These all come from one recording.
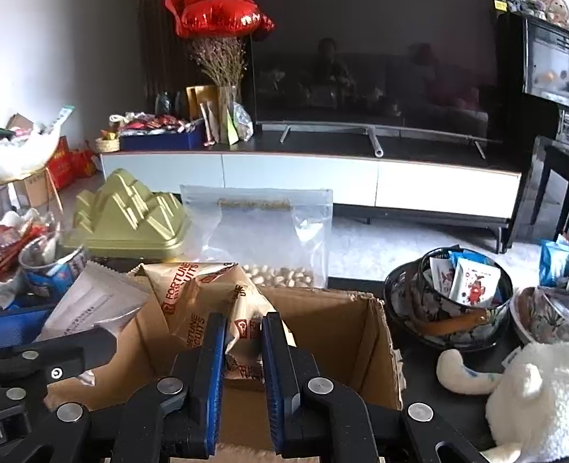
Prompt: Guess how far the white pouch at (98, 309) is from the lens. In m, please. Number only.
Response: 0.14

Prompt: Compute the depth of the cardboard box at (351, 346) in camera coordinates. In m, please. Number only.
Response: 0.29

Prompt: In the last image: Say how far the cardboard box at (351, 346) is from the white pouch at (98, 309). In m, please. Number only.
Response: 0.22

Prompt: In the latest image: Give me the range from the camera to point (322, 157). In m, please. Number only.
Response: 1.27

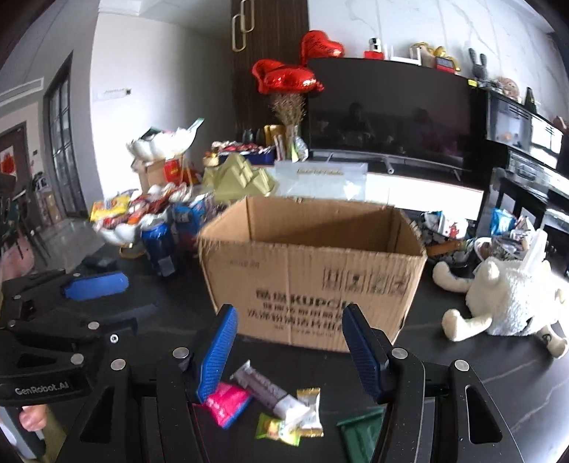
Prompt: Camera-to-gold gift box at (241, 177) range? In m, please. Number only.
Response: 0.51

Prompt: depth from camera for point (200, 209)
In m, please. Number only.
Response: 0.42

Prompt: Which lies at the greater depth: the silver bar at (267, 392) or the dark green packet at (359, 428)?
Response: silver bar

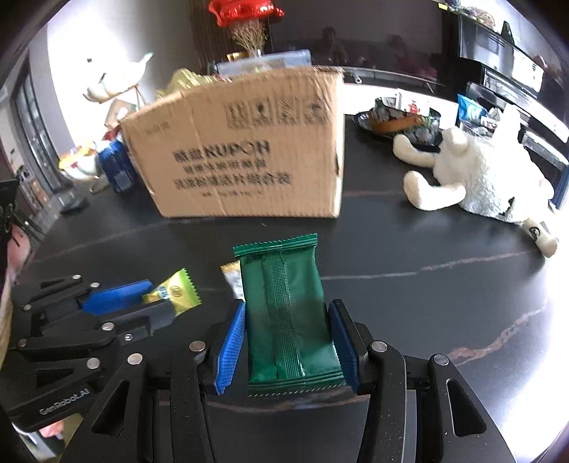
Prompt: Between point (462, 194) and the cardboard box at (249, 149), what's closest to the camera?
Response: cardboard box at (249, 149)

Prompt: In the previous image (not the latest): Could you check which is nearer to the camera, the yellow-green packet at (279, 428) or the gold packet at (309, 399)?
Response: yellow-green packet

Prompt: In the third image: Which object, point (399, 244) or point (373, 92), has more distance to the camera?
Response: point (373, 92)

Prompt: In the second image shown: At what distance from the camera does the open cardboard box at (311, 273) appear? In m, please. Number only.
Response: 0.21

